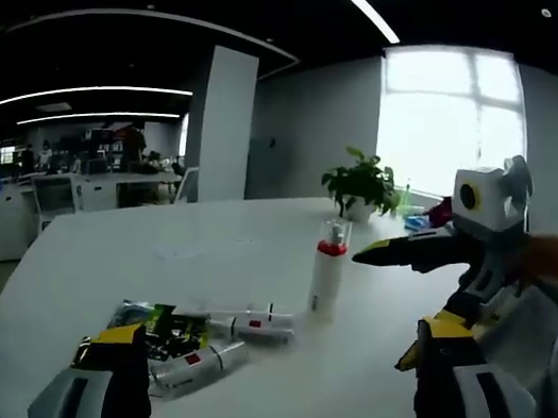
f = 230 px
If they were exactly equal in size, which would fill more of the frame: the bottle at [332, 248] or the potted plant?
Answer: the bottle
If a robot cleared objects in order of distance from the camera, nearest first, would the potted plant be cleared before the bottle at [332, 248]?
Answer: no
